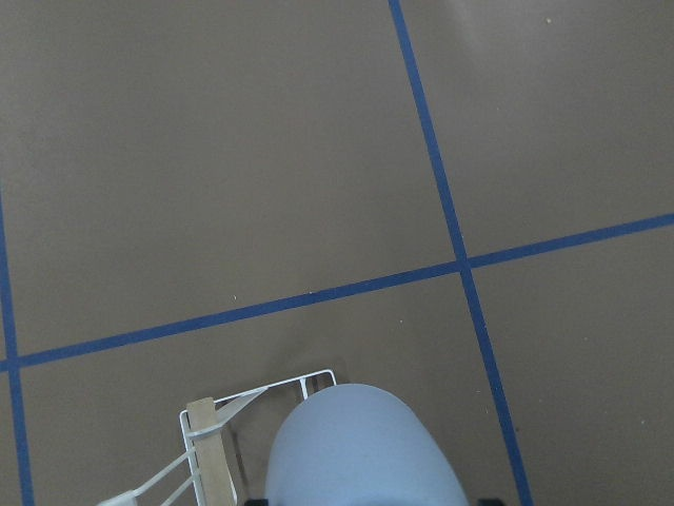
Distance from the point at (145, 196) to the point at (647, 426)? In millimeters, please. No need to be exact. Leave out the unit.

482

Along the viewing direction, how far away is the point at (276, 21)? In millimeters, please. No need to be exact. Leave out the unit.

474

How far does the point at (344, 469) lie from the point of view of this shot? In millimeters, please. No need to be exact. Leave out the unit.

150

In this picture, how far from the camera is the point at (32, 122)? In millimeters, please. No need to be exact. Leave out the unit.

463

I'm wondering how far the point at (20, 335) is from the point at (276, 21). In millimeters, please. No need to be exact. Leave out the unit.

374

